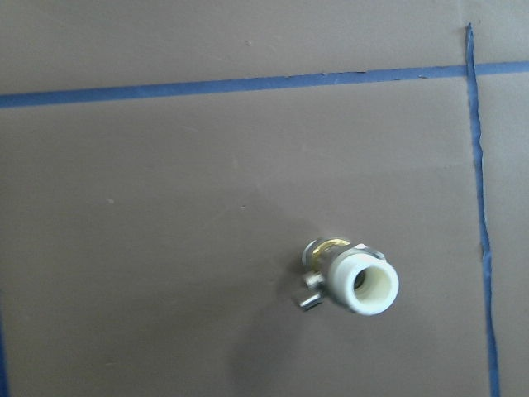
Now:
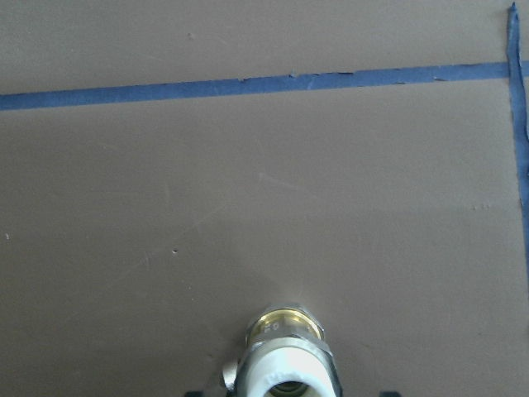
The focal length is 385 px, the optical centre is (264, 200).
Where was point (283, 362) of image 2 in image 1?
[360, 260]
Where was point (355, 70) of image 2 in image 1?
[367, 70]
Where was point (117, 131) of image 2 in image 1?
[195, 117]
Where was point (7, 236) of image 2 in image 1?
[110, 200]
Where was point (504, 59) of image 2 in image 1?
[464, 63]
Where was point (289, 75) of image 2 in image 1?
[321, 74]
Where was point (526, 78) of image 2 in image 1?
[478, 76]
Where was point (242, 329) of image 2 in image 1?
[295, 259]
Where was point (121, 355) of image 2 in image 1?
[209, 284]
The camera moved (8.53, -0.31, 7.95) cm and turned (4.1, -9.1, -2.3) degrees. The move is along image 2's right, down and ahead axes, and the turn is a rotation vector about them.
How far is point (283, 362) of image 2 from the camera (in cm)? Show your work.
Match in image 1: (360, 260)
Lens distortion: small
With the camera's turn undone = (360, 260) rotated by (-4.1, 9.1, 2.3) degrees = (427, 298)
Parallax in x = 427 − 283 = 144 px
Pixels from centre = 427 − 264 = 163 px
Depth = (focal length × move right − pixels from centre × move ahead) ÷ parallax = (385 × 8.53 − 163 × 7.95) ÷ 144 = (3284.05 − 1295.85) ÷ 144 = 1988.2 ÷ 144 = 13.8 cm
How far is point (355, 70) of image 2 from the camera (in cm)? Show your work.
Match in image 1: (367, 70)
Lens distortion: small
With the camera's turn undone = (367, 70) rotated by (-4.1, 9.1, 2.3) degrees = (438, 99)
Parallax in x = 438 − 355 = 83 px
Pixels from centre = 438 − 264 = 174 px
Depth = (focal length × move right − pixels from centre × move ahead) ÷ parallax = (385 × 8.53 − 174 × 7.95) ÷ 83 = (3284.05 − 1383.3) ÷ 83 = 1900.75 ÷ 83 = 22.9 cm
